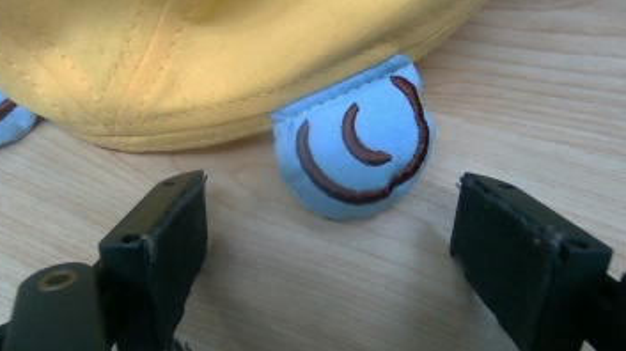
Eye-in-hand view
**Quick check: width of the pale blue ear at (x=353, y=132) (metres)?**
0.043 m

